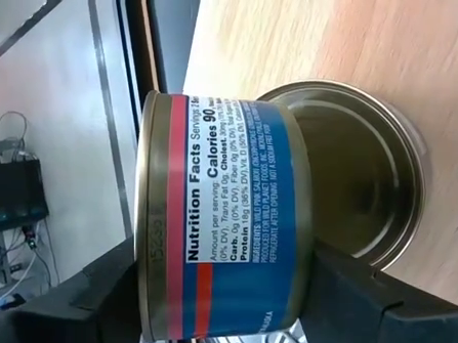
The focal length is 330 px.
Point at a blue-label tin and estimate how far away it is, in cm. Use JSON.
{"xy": [219, 209], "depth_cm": 8.0}
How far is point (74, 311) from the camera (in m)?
0.057
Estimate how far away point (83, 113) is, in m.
2.085
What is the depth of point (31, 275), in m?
3.074
